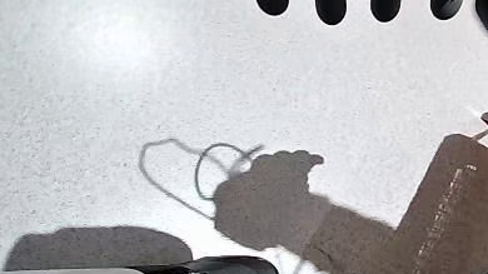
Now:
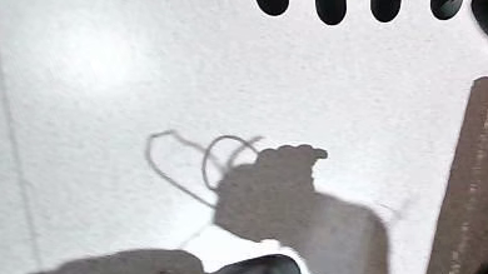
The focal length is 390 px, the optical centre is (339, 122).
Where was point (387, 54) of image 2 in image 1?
[363, 92]
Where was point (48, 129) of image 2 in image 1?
out of view
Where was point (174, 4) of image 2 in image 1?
[159, 2]
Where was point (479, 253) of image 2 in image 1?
out of view
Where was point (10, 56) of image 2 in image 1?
out of view
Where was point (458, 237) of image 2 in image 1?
out of view
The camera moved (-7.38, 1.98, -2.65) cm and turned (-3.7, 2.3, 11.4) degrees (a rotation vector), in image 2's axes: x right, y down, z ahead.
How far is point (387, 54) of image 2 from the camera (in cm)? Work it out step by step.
Same point in image 1: (363, 92)
Lens distortion: small
Without the rotation = (363, 92) rotated by (3.7, -2.3, -11.4) degrees = (339, 64)
Disparity in x = 339 − 387 = -48 px
Pixels from centre = 339 − 339 = 0 px
Depth = (focal length × move right − pixels from centre × move ahead) ÷ disparity = (390 × (-7.38) − 0 × (-2.65)) ÷ (-48) = (-2878.2 − 0) ÷ (-48) = -2878.2 ÷ (-48) = 60.0 cm
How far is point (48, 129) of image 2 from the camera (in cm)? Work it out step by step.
Same point in image 1: out of view, so can't triangulate
Depth ≈ 48.6 cm
